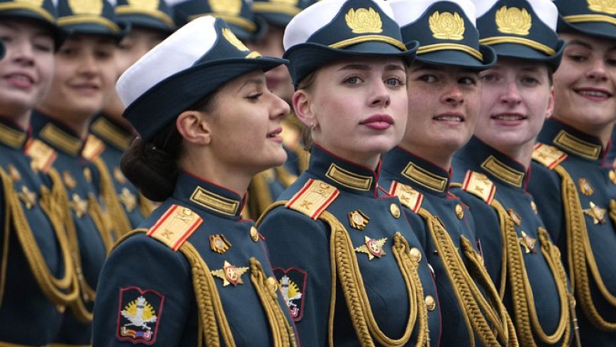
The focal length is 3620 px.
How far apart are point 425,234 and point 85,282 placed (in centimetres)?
472

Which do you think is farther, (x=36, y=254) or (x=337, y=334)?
(x=36, y=254)

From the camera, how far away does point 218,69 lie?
12.1 meters

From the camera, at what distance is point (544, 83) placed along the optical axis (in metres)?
14.9

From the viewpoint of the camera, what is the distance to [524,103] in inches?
581

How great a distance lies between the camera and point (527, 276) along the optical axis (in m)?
14.5

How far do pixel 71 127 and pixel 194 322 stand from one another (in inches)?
292

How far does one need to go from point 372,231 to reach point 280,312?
912 mm

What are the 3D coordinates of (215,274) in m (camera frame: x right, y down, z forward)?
(-0.30, 0.33, 11.84)

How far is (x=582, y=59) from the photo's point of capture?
1598 centimetres

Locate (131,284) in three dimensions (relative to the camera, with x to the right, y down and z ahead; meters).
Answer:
(-0.56, 0.35, 11.55)

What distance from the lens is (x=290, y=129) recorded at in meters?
22.9

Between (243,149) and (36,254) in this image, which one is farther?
(36,254)

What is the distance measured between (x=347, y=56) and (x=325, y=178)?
0.47m

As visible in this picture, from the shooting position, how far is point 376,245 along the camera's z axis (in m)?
12.8

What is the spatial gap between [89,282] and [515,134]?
4043 mm

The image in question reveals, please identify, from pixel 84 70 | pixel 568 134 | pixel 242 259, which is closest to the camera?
pixel 242 259

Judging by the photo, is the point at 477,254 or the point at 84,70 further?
the point at 84,70

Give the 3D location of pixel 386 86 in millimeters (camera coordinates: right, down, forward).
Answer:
(283, -310, 12970)

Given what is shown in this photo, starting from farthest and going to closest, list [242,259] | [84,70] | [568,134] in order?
[84,70] > [568,134] > [242,259]

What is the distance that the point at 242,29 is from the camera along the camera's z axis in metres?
21.5

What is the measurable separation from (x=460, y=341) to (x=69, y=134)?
5.99 m

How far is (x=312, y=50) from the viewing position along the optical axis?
12949 mm
